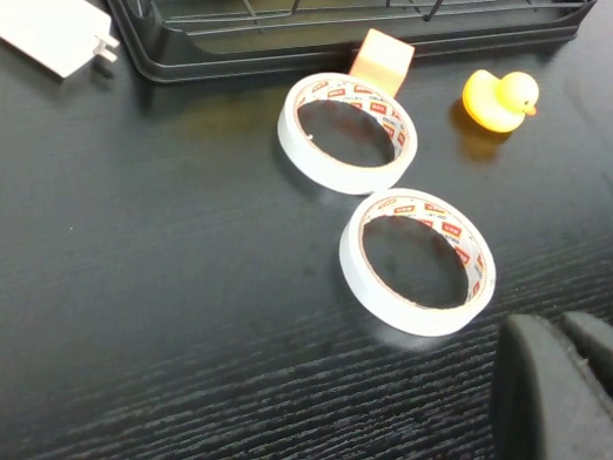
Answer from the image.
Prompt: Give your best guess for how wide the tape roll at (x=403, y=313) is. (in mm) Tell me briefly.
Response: A gripper closing on the tape roll at (x=403, y=313) needs an opening of about 92 mm.

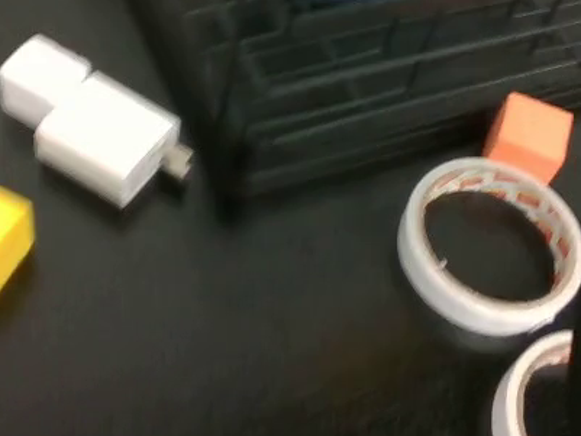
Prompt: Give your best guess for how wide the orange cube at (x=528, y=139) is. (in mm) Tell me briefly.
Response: A gripper closing on the orange cube at (x=528, y=139) needs an opening of about 41 mm.

